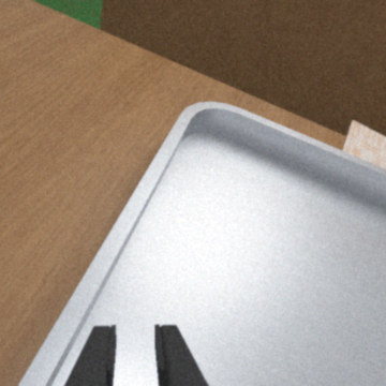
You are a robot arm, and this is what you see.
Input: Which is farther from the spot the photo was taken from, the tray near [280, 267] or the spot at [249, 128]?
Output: Probably the spot at [249, 128].
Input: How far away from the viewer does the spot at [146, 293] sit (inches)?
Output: 6.0 inches or so.
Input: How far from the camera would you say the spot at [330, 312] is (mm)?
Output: Roughly 183 millimeters from the viewpoint.
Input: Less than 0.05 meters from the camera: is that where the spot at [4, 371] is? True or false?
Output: False.
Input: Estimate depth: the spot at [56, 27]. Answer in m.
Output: About 0.292 meters.
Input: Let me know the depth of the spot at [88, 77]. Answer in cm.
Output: The spot at [88, 77] sits about 25.6 centimeters away.
